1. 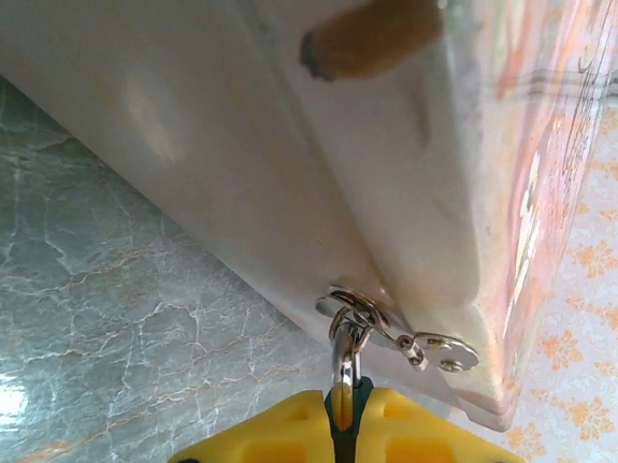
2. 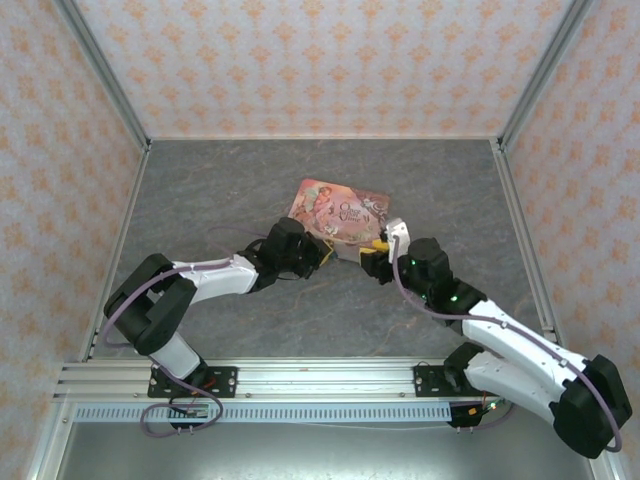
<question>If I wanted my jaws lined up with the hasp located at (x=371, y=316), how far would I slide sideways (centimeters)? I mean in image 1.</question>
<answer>right by 0.6 centimeters</answer>
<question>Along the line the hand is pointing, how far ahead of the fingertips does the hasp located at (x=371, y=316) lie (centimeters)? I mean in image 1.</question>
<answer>0.9 centimeters</answer>
